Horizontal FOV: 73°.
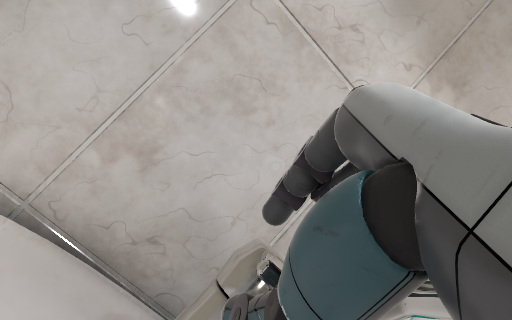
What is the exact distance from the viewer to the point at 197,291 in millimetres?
349

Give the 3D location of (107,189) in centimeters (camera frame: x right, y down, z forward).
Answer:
(-13.7, 2.7, 31.9)

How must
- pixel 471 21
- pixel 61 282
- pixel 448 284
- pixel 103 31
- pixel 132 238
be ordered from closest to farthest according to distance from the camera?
pixel 448 284
pixel 61 282
pixel 103 31
pixel 132 238
pixel 471 21

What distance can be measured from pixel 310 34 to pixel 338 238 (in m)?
0.301

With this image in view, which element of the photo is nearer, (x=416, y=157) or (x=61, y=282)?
(x=416, y=157)

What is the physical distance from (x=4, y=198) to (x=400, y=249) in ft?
1.079

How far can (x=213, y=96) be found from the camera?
0.336 metres

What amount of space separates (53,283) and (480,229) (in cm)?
26.8

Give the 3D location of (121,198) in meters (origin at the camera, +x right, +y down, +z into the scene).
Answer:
(-0.125, 0.036, 0.323)

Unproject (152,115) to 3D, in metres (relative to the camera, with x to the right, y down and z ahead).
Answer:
(-0.097, -0.042, 0.323)

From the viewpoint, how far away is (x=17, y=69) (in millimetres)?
293

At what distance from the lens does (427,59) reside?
393mm

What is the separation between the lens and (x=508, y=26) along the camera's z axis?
1.371 ft

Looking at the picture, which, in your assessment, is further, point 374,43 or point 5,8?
point 374,43

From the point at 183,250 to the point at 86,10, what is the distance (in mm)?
236

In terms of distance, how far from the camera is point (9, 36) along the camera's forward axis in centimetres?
28.9

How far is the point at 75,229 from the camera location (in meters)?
0.315

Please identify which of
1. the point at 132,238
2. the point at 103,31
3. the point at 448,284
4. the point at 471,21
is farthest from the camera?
the point at 471,21

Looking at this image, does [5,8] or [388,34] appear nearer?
[5,8]

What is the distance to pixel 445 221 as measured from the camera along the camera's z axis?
7.6 cm

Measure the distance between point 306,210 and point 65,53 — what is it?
0.273 meters

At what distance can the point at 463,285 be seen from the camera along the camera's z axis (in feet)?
0.231

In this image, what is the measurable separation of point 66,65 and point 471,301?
0.331 metres
